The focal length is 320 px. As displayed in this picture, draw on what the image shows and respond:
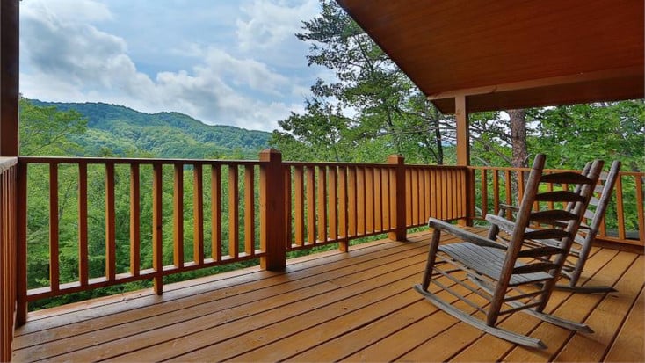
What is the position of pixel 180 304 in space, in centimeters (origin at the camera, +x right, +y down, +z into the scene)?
(-87, 76, 196)

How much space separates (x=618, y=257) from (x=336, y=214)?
268cm

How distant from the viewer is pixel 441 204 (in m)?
4.16

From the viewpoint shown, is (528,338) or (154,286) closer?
(528,338)

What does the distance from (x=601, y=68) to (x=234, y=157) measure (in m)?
8.71

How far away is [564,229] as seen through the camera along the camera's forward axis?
1783mm

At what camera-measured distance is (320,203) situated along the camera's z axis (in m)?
3.04

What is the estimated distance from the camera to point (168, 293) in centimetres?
215

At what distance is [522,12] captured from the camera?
10.0ft

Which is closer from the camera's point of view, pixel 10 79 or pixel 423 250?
pixel 10 79

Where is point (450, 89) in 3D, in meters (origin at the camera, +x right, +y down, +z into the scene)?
(1.84, -1.33, 4.57)

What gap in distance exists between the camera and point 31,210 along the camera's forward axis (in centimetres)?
620

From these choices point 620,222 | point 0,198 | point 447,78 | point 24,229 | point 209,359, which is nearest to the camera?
point 0,198

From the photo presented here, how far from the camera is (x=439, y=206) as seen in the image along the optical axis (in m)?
4.14

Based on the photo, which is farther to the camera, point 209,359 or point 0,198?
point 209,359

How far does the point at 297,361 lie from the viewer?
1.35 meters

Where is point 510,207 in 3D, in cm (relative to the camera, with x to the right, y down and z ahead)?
(139, 19, 234)

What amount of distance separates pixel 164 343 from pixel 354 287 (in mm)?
1218

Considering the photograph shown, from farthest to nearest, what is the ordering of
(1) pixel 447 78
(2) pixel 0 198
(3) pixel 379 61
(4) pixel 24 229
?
(3) pixel 379 61, (1) pixel 447 78, (4) pixel 24 229, (2) pixel 0 198

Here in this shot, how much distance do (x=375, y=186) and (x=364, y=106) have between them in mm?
7409

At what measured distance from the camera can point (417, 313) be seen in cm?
181

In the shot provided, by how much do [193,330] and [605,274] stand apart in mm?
2978

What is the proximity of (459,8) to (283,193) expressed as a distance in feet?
8.45
